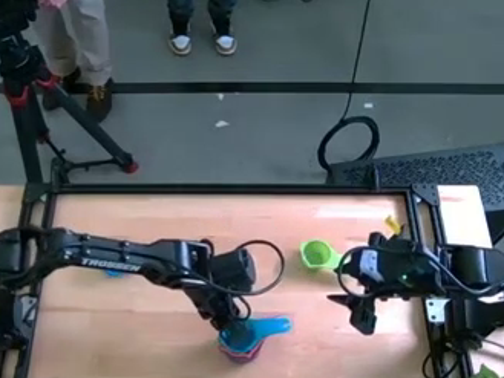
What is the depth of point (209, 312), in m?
0.900
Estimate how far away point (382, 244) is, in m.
0.862
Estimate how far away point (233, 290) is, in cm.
89.1
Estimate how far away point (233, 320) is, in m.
0.880
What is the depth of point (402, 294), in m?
0.803
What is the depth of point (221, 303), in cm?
89.2
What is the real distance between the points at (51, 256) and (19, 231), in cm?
8.0
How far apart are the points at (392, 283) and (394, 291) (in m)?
0.019
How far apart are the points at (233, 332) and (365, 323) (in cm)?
22.6
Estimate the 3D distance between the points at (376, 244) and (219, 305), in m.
0.299
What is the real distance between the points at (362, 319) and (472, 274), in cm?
18.0
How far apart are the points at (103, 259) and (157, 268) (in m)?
0.084
